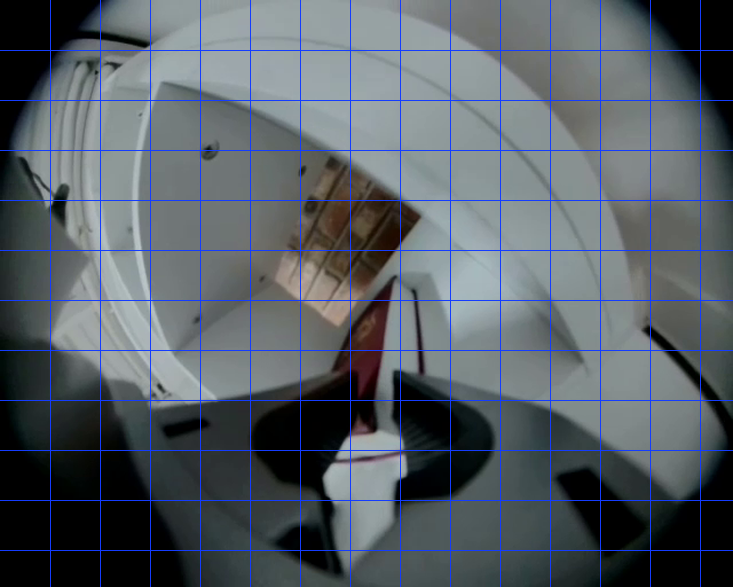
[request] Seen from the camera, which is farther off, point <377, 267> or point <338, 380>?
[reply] point <377, 267>
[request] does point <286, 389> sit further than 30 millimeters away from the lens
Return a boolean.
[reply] true
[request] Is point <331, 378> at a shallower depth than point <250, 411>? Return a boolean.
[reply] false
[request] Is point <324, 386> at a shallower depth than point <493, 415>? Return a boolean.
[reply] false
